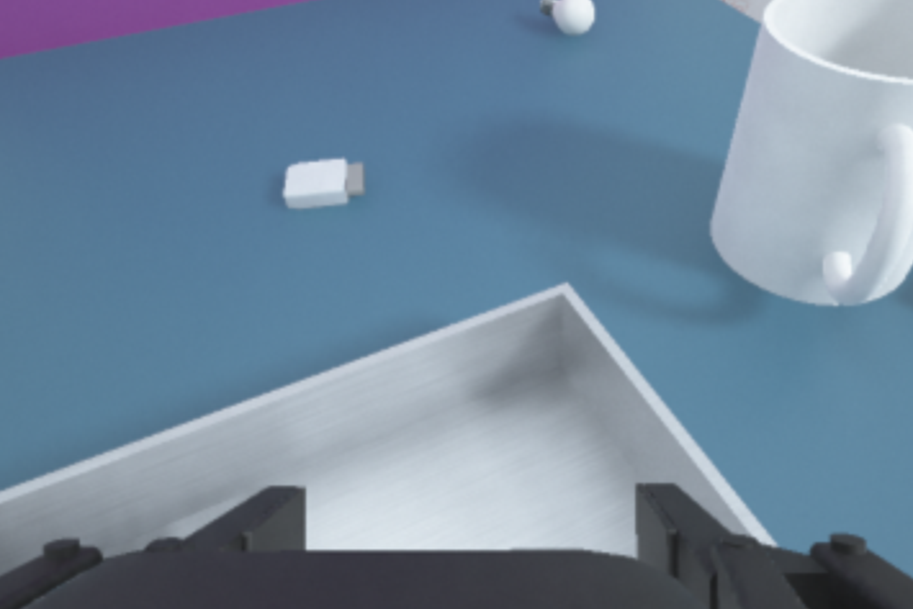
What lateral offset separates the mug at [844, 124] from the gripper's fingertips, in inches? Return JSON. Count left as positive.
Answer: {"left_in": -4.8}
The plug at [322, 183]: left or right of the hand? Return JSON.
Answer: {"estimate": "left"}
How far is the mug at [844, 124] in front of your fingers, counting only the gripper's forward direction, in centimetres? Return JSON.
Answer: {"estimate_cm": 8.9}
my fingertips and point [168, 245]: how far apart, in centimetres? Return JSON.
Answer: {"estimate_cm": 25.6}
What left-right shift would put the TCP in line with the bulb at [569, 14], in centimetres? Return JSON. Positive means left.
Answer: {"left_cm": -4.7}
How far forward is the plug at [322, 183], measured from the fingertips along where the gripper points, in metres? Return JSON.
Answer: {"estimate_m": 0.196}
